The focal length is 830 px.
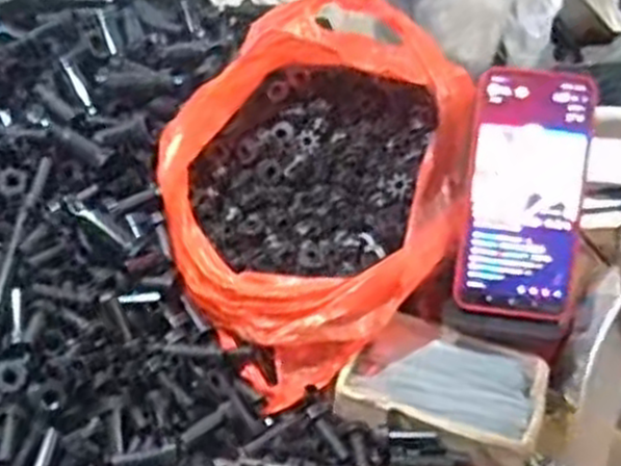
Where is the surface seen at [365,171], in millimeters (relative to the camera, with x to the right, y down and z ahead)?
(42, -47, 631)

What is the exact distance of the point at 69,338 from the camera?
538 mm

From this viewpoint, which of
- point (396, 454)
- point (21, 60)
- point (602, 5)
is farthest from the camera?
point (602, 5)

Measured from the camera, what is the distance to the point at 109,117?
64.5cm

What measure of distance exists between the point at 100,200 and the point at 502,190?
0.284 m

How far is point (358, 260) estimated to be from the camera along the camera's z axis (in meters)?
0.580

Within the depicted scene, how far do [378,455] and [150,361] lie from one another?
15.6 centimetres

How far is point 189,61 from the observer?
2.315 ft

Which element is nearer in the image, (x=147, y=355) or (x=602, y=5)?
(x=147, y=355)

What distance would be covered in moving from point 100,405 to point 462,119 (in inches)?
12.03

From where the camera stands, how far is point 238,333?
0.548 meters

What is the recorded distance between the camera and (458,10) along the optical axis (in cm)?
75.6

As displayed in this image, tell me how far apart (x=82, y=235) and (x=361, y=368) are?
0.705ft

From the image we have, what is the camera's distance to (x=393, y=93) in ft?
2.167

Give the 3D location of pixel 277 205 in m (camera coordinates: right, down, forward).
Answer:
(-0.025, -0.021, 0.624)

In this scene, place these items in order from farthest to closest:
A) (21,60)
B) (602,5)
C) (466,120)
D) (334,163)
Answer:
(602,5)
(21,60)
(334,163)
(466,120)

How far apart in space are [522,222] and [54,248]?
318 mm

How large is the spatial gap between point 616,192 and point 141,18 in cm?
47.2

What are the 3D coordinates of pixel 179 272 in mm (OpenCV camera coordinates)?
(-90, 27, 569)

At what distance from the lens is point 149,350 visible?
54.4 centimetres

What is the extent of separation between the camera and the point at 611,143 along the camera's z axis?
81.4cm

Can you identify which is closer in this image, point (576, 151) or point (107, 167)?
point (576, 151)

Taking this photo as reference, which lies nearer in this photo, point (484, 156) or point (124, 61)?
point (484, 156)
